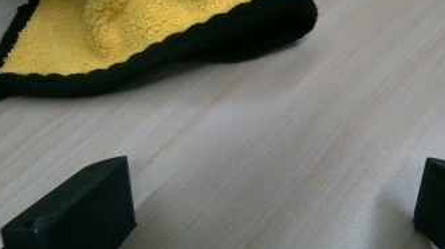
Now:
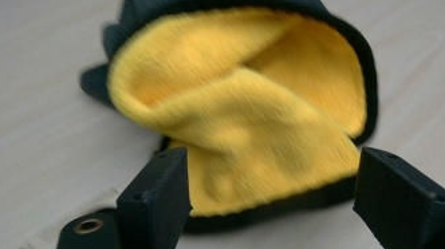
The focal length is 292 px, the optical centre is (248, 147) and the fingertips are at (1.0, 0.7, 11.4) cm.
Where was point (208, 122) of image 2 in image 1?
out of view
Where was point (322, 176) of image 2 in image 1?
out of view
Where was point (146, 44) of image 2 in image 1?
out of view
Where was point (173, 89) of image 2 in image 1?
out of view
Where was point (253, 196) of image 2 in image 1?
[147, 40]
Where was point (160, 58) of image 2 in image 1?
out of view
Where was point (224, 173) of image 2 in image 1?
[107, 18]
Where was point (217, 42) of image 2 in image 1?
out of view
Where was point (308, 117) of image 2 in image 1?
out of view
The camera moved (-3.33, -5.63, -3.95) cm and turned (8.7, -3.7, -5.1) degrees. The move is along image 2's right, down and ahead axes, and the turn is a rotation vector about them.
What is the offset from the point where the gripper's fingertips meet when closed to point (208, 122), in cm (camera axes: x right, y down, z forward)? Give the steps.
Match in image 1: out of view, so can't triangulate
Depth ≈ 15.7 cm
Right of the camera = (x - centre x) · depth / focal length = (208 - 248) · 15.7 / 292 = -2.2 cm
Down from the camera = (y - centre y) · depth / focal length = (122 - 147) · 15.7 / 292 = -1.3 cm
Offset = (right, down, depth) - fingertips = (-2.2, -1.3, 15.7) - (1.0, 0.7, 11.4) = (-3.2, -2.0, 4.3) cm
Between the fingers? no
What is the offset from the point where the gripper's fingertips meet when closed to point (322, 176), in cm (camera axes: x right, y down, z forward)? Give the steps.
Match in image 1: out of view, so can't triangulate
Depth ≈ 16.6 cm
Right of the camera = (x - centre x) · depth / focal length = (322 - 248) · 16.6 / 292 = 4.2 cm
Down from the camera = (y - centre y) · depth / focal length = (176 - 147) · 16.6 / 292 = 1.6 cm
Offset = (right, down, depth) - fingertips = (4.2, 1.6, 16.6) - (1.0, 0.7, 11.4) = (3.2, 0.9, 5.2) cm
Between the fingers? no
